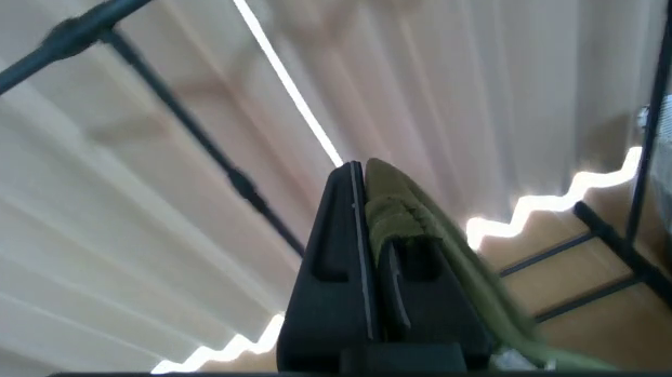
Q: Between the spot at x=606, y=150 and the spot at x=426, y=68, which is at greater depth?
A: the spot at x=606, y=150
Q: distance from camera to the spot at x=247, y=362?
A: 1.369 m
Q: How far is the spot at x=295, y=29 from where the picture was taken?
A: 0.688 m
